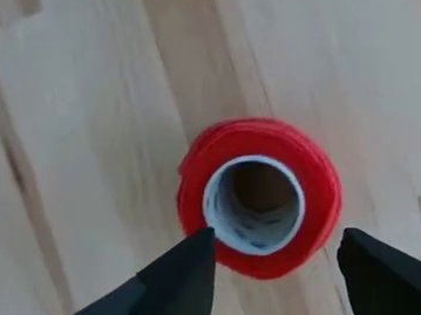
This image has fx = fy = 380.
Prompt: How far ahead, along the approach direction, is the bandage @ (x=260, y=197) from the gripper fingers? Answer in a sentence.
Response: The bandage @ (x=260, y=197) lies ahead of the gripper tips, along the gripper axis, by 5.6 cm.

